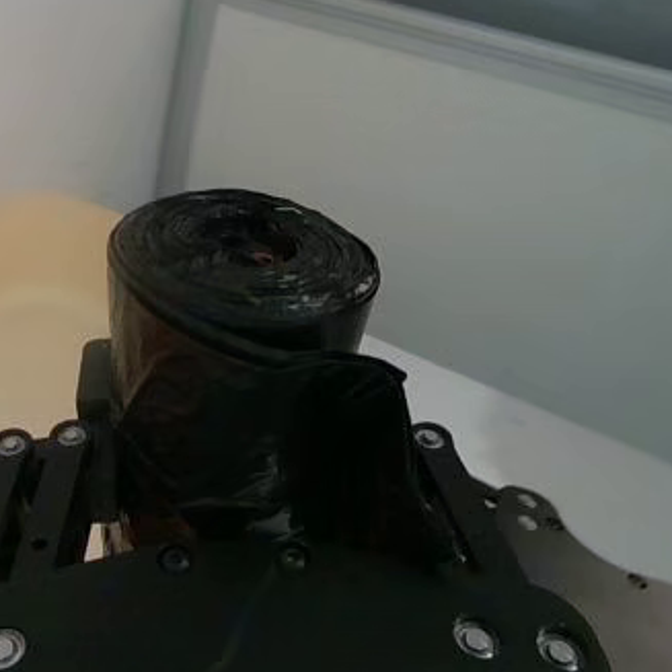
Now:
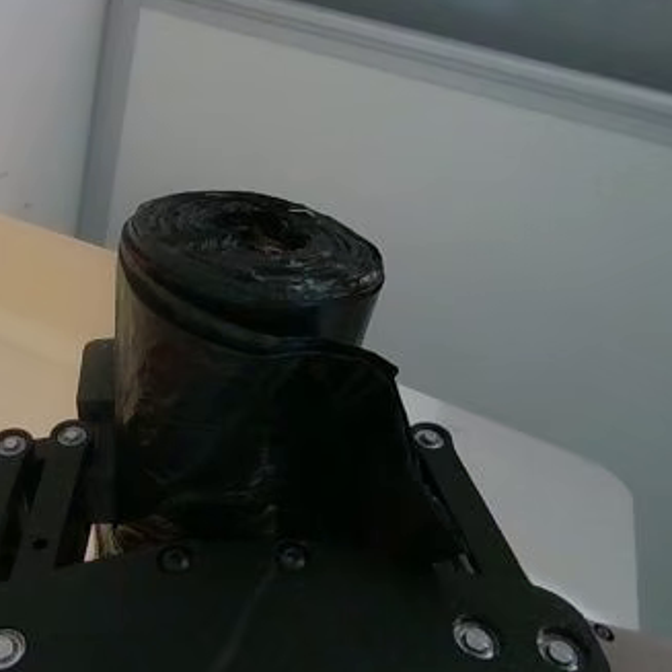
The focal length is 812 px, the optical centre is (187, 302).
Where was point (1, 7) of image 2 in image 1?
[87, 3]
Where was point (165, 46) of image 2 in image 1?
[242, 41]
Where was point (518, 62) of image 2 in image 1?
[597, 60]
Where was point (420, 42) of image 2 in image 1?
[497, 39]
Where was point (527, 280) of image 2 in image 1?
[599, 280]
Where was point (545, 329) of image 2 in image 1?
[617, 330]
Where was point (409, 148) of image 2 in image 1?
[483, 145]
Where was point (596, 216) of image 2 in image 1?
out of view
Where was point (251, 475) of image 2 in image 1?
moved
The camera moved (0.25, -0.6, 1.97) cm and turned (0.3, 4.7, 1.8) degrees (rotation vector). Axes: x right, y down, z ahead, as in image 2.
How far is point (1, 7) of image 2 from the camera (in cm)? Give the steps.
Match in image 1: (87, 3)
Lens distortion: small
With the camera's turn undone = (87, 3) rotated by (-0.3, -4.7, -1.8) degrees = (9, 8)
Parallax in x = 9 - 1 = 8 px, too small to triangulate
Depth by eye ~ 57.1 cm
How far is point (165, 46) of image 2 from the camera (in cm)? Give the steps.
Match in image 1: (242, 41)
Lens distortion: small
With the camera's turn undone = (242, 41) rotated by (-0.3, -4.7, -1.8) degrees = (167, 46)
Parallax in x = 167 - 165 = 2 px, too small to triangulate
Depth by eye ~ 68.8 cm
